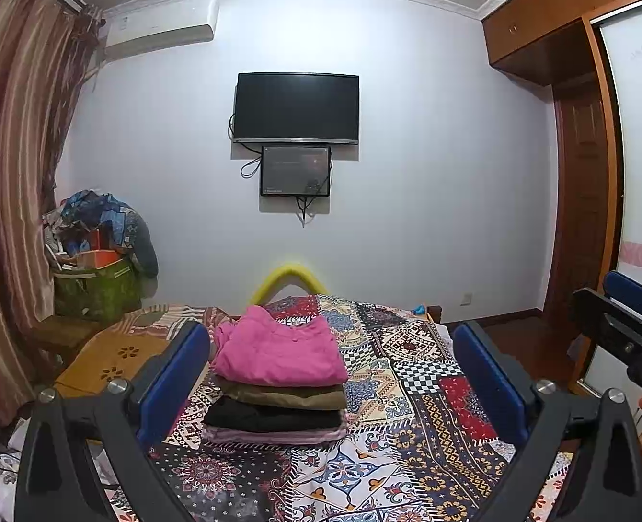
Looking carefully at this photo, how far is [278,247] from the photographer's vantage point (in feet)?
5.786

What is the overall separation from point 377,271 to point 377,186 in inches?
21.06

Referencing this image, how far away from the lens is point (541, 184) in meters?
1.844

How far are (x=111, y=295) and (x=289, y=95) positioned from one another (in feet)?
4.939

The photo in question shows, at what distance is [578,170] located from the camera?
150.7 centimetres

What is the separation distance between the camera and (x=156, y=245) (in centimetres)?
167.4

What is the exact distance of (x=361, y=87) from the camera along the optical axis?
1571 millimetres

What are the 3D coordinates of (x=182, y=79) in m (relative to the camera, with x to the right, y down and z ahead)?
(-0.889, -1.121, 1.449)

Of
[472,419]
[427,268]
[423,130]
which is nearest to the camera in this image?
[472,419]

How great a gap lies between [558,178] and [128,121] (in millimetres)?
3215

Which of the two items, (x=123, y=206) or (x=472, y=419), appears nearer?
(x=472, y=419)

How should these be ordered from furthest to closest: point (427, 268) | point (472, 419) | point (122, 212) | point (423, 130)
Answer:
1. point (427, 268)
2. point (423, 130)
3. point (122, 212)
4. point (472, 419)

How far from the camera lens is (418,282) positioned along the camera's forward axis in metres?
1.913

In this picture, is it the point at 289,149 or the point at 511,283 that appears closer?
the point at 289,149

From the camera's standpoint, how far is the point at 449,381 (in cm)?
61.2

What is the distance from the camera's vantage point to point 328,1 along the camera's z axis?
1391mm

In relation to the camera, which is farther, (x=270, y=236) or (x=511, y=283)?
(x=511, y=283)

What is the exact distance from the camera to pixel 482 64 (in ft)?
5.180

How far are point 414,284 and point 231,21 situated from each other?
2162 millimetres

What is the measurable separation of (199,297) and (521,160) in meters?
2.525

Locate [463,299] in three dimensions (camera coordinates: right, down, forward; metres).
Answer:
(1.044, 0.297, 1.990)

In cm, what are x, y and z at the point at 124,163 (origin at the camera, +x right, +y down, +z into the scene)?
(-128.5, -60.2, 152.9)

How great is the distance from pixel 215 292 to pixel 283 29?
1740 millimetres
